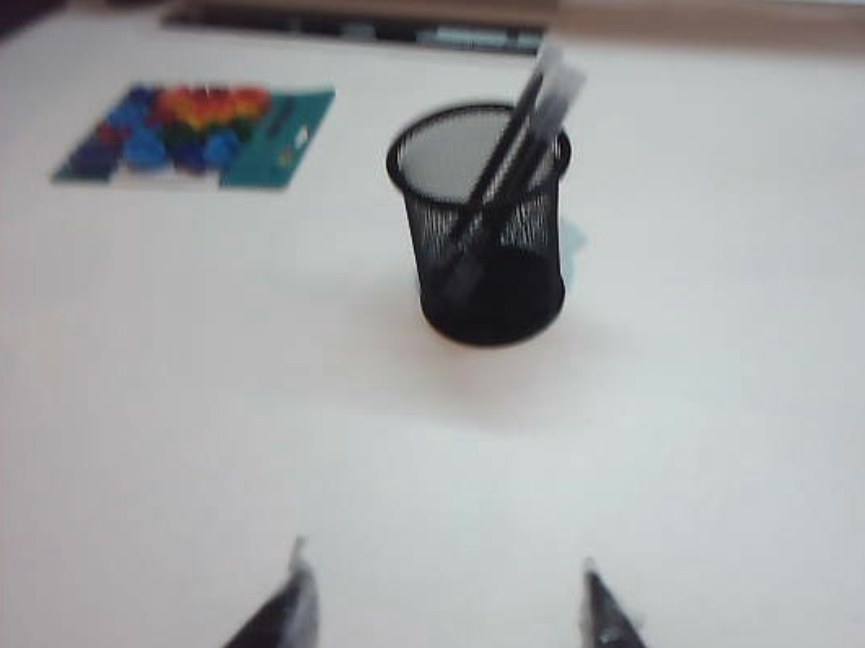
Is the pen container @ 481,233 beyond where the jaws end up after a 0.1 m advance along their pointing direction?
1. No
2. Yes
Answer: 2
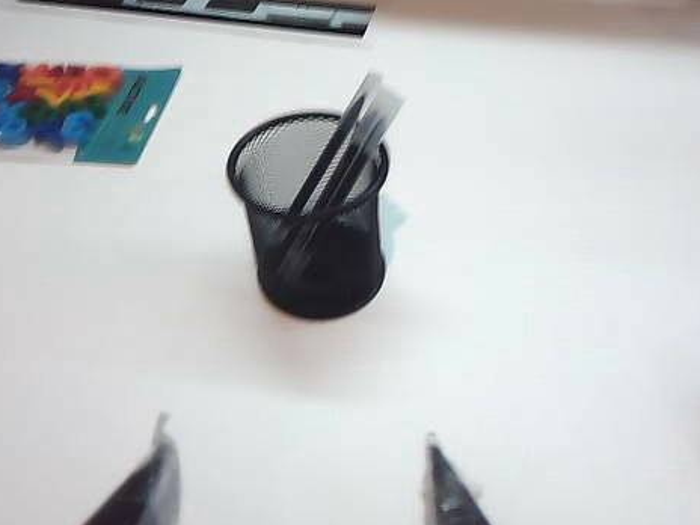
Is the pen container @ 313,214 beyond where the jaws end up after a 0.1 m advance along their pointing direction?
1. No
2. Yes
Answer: 2
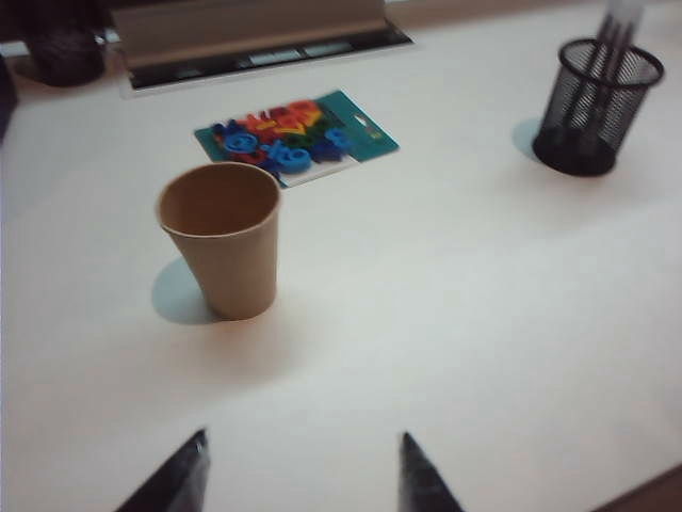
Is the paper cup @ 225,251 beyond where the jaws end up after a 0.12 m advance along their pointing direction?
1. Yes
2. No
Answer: 1
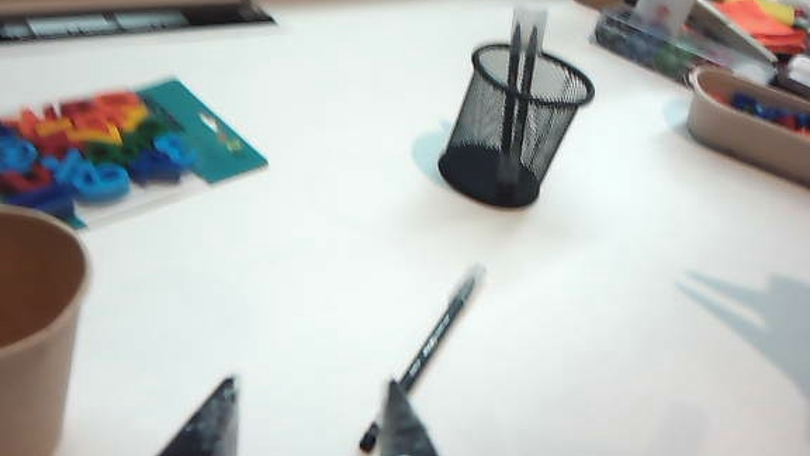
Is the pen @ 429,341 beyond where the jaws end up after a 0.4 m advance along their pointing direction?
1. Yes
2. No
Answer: 2
